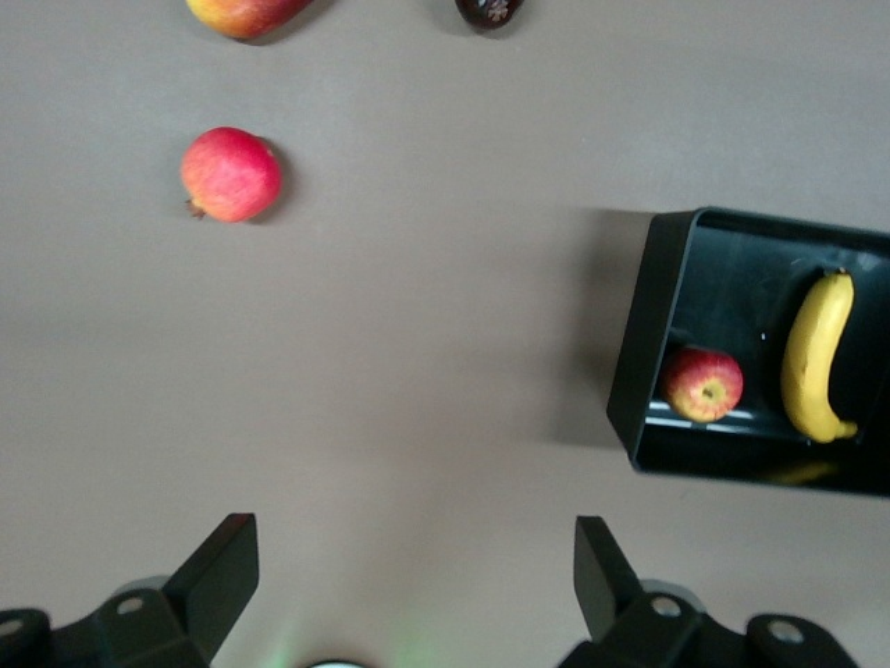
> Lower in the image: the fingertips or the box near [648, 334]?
the fingertips
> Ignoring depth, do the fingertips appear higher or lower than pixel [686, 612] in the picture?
higher
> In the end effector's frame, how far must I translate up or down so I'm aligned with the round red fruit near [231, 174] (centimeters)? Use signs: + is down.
-17.3
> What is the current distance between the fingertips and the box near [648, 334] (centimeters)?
38.9
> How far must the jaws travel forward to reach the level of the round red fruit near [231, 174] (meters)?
0.292
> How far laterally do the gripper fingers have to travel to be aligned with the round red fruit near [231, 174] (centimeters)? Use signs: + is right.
-16.9
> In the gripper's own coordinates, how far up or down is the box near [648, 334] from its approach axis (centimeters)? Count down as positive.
-3.8
